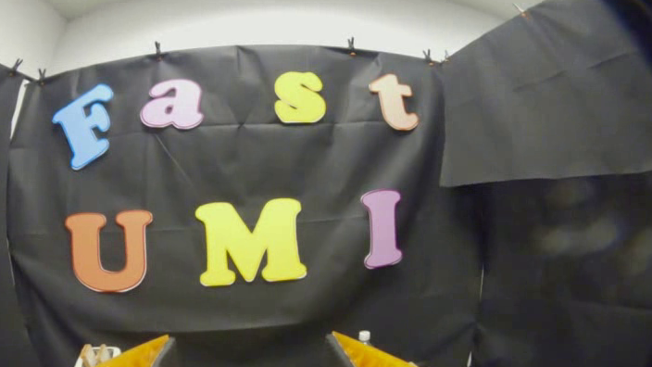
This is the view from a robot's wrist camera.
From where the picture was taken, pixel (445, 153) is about 120.7 cm away.
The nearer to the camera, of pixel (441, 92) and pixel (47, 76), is pixel (47, 76).
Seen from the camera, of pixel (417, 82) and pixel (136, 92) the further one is pixel (417, 82).
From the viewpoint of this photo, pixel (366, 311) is 100.4 cm away.
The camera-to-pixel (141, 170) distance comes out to 87.1 cm.
